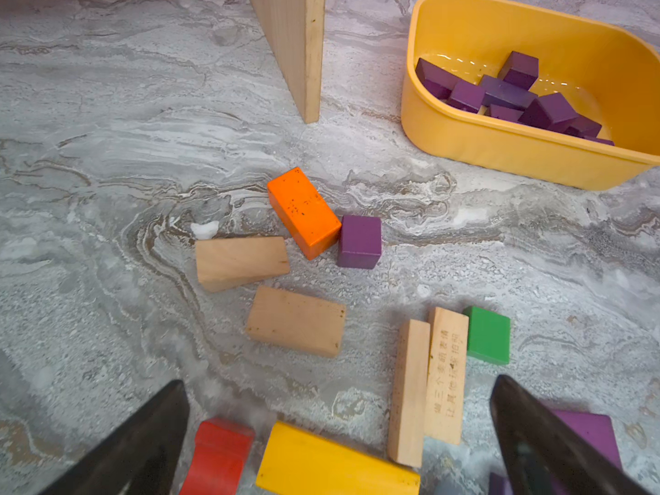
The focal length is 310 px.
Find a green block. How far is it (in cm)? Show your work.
Pixel: (489, 325)
Edges: (468, 335), (510, 335)
Apparent size = 510 - 468 = 42 px
Physical size: about 3.1 cm
Distance from the camera = focal length * physical size / apparent size = 310 * 3.1 / 42 = 22.9 cm
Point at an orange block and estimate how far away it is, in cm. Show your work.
Pixel: (312, 222)
Edges: (285, 224), (323, 199)
Apparent size = sqrt((323 - 285)^2 + (224 - 199)^2) = 45 px
Physical size: about 3.4 cm
Distance from the camera = focal length * physical size / apparent size = 310 * 3.4 / 45 = 23.4 cm
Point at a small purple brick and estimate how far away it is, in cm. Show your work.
Pixel: (551, 113)
Edges: (532, 102), (566, 129)
Apparent size = sqrt((566 - 532)^2 + (129 - 102)^2) = 43 px
Physical size: about 3.8 cm
Distance from the camera = focal length * physical size / apparent size = 310 * 3.8 / 43 = 27.4 cm
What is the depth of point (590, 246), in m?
0.275
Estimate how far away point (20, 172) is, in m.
0.250
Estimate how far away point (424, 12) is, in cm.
30.6
